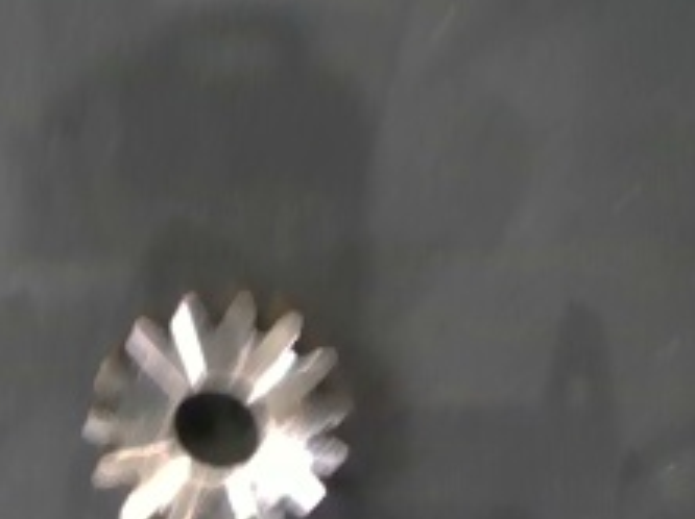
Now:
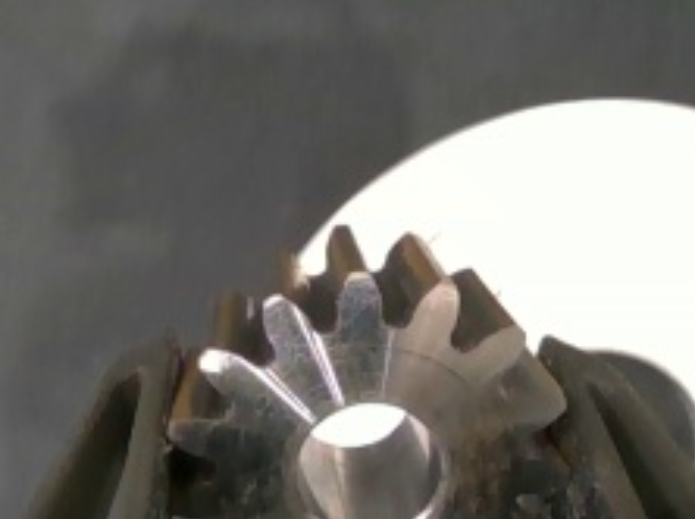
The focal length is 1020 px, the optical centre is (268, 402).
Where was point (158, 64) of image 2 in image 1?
out of view
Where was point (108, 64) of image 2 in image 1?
out of view
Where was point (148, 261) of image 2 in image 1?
out of view
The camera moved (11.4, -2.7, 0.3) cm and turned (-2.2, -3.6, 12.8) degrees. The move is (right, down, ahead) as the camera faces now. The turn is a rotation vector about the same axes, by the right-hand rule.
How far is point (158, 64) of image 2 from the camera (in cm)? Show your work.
Same point in image 1: out of view, so can't triangulate
Depth by eye ≈ 17.6 cm
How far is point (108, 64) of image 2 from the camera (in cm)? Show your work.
Same point in image 1: out of view, so can't triangulate
Depth by eye ≈ 17.5 cm
